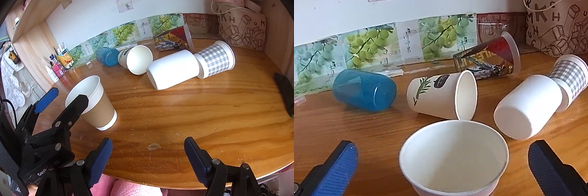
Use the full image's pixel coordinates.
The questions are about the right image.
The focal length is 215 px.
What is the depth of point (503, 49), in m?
0.375
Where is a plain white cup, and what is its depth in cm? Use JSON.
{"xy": [527, 106], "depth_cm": 22.8}
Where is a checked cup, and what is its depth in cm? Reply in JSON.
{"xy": [571, 75], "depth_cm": 27.5}
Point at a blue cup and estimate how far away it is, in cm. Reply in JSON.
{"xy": [365, 90], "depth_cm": 31.8}
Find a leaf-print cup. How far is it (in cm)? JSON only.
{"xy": [442, 95], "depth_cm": 26.9}
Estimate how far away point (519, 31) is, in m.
0.604
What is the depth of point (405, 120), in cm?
31.5
